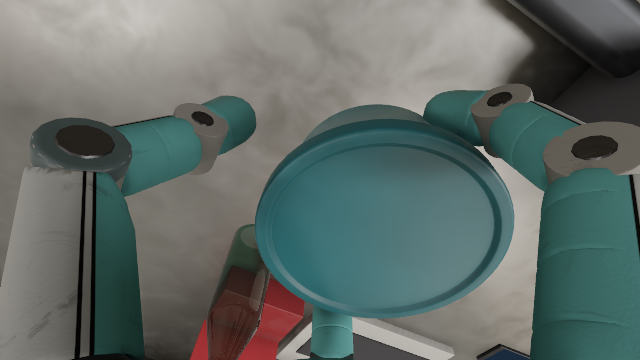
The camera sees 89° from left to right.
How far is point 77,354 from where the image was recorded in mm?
54

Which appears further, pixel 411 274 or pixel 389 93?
pixel 389 93

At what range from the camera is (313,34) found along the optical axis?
0.334 metres

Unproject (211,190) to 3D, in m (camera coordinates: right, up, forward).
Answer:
(-0.152, -0.015, 0.461)

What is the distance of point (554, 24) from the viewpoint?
28.0 cm

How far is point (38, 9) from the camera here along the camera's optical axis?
0.332m

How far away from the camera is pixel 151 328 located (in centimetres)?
68.6

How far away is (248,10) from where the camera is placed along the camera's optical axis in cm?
32.4

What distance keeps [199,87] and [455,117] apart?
0.320 metres

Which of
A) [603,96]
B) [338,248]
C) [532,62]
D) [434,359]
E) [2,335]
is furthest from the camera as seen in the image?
[434,359]

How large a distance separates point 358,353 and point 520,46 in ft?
1.978

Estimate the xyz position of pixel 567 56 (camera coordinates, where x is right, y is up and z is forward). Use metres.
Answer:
(0.253, 0.126, 0.335)

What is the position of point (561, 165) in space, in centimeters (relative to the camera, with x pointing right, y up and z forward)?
(6.1, 0.4, 8.3)

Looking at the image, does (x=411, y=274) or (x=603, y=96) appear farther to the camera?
(x=603, y=96)

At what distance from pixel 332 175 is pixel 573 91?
1.170 feet

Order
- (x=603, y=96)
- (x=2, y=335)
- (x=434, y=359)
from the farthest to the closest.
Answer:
(x=434, y=359) → (x=603, y=96) → (x=2, y=335)

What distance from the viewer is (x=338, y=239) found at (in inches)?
5.44

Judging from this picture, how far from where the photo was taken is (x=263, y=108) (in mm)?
384

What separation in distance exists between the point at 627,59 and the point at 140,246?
0.651 metres

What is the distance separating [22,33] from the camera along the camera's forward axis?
34.7 cm

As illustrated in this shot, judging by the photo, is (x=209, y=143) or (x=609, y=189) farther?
(x=209, y=143)

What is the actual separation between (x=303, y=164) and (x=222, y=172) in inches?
13.71

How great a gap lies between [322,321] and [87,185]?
0.130 metres
